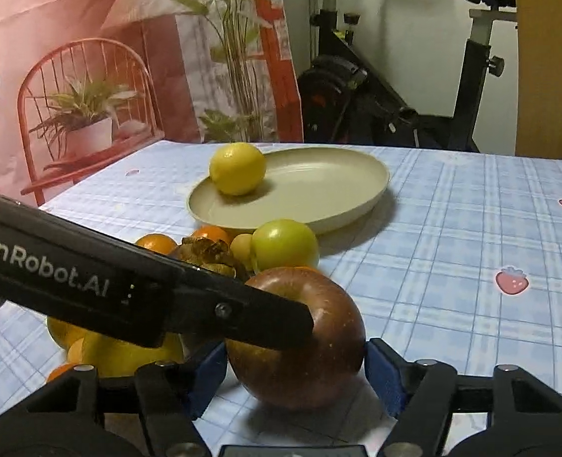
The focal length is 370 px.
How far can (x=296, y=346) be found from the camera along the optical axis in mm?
119

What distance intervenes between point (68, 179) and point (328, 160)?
0.838m

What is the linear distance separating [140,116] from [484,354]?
1052mm

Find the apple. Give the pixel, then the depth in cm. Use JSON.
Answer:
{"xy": [326, 349], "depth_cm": 12.1}

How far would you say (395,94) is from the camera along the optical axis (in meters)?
1.063

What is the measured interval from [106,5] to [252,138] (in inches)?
25.78

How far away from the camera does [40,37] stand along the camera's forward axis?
2.405ft

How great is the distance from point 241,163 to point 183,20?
0.852m

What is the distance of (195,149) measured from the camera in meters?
0.623

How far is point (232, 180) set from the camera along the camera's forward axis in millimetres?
366

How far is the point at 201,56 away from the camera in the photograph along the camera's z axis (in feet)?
3.385

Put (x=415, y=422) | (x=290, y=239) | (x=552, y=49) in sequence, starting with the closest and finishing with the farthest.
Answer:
1. (x=415, y=422)
2. (x=290, y=239)
3. (x=552, y=49)

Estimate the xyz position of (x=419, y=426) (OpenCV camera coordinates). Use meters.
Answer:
(0.026, 0.038, 0.060)

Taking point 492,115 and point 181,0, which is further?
point 492,115

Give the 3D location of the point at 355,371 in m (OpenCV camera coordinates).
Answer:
(0.028, 0.053, 0.129)

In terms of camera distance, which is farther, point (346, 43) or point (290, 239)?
point (346, 43)

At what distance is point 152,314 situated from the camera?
0.266 ft

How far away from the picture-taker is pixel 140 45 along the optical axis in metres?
0.914

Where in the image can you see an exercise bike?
[396, 90]
